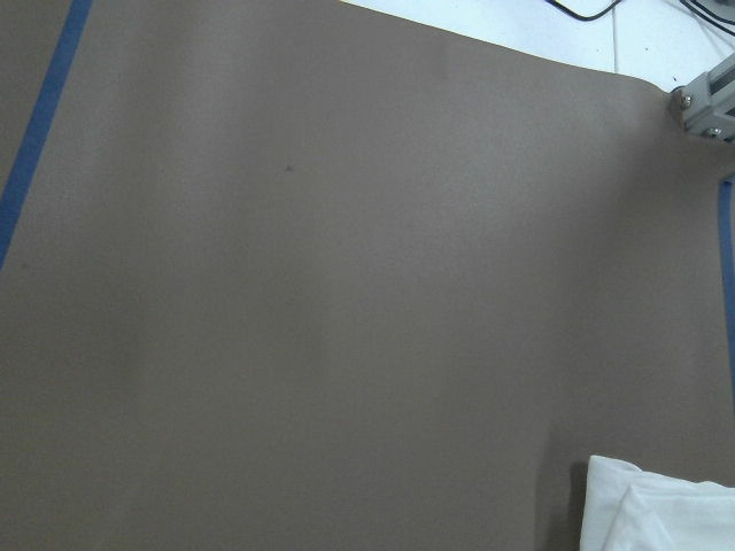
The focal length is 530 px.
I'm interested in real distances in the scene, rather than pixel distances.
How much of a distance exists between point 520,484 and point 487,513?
0.89 inches

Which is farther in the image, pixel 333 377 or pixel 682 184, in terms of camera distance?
pixel 682 184

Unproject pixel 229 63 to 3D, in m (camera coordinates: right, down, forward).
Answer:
(-0.076, -0.117, 0.292)

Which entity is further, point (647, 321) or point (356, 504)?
point (647, 321)

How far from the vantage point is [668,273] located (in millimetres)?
325

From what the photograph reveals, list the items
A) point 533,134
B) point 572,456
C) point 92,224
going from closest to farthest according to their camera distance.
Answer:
1. point 92,224
2. point 572,456
3. point 533,134

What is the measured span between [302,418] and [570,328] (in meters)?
0.155

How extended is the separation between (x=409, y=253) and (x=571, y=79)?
17.2 cm

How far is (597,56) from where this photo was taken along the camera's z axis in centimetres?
50.6

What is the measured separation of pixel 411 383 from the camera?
10.50 inches

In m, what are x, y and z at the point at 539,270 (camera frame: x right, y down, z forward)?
(0.097, -0.005, 0.303)

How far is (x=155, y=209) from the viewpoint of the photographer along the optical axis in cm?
26.0

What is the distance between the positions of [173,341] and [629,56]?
1.648 feet

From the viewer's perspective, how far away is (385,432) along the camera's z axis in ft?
0.842

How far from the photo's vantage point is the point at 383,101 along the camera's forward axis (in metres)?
0.310

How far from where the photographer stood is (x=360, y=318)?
0.270 meters

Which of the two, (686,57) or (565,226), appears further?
(686,57)

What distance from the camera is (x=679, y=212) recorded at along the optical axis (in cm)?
34.1

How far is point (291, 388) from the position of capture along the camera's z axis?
25.2 centimetres

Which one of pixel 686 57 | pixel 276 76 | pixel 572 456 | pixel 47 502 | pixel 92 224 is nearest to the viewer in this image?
pixel 47 502

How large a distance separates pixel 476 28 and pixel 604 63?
0.436 ft

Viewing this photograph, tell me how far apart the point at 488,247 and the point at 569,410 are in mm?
97

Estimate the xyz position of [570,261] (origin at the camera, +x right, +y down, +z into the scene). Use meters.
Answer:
(0.117, -0.010, 0.310)
